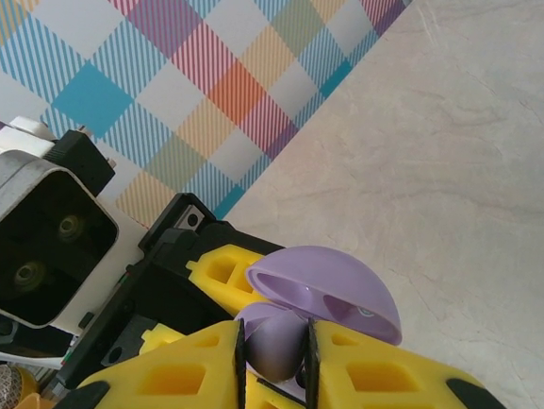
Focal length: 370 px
Q1. Which has the larger depth value, the surface at [159, 392] or the surface at [454, 120]?
A1. Comparing the surface at [159, 392] with the surface at [454, 120], the object at greater depth is the surface at [454, 120].

Q2. Determine whether the surface at [250, 42] is positioned farther from the camera than the surface at [472, 330]. (yes/no)
A2. yes

Q3. How far are the surface at [159, 392] and the surface at [454, 120] from each other (centimetres)?
A3. Taking depth into account, the surface at [159, 392] and the surface at [454, 120] are 53.4 cm apart.

Q4. Has the surface at [267, 363] got more than 10 cm of space between it and the camera? (yes/no)
A4. no

Q5. Which has the larger distance to the camera, the surface at [341, 399] or the surface at [276, 59]?
A5. Ranking the surface at [341, 399] and the surface at [276, 59] by depth, the farther comes out as the surface at [276, 59].

Q6. Distance from the surface at [341, 399] to the surface at [250, 42] (centimetres)?
A6. The estimated distance from the surface at [341, 399] to the surface at [250, 42] is 68.3 cm.

